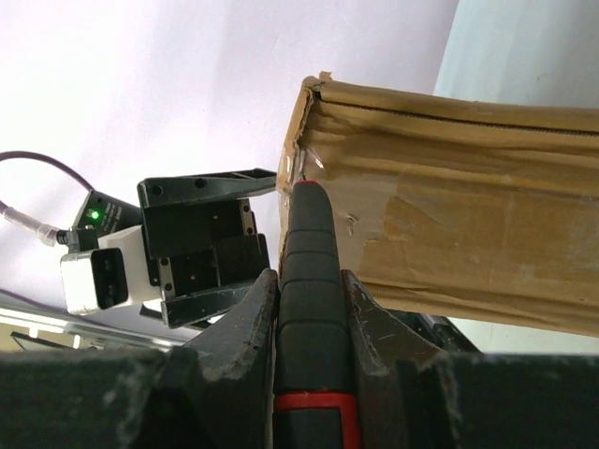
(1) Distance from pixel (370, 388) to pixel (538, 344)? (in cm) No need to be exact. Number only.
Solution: 36
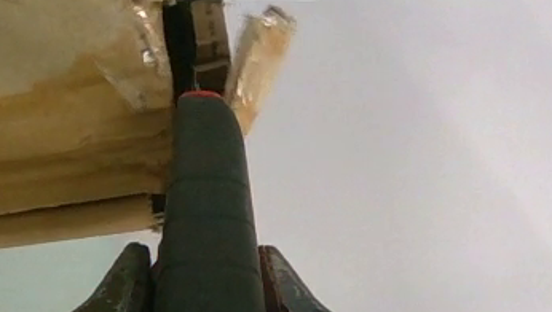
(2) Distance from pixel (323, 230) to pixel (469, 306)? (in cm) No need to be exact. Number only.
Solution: 20
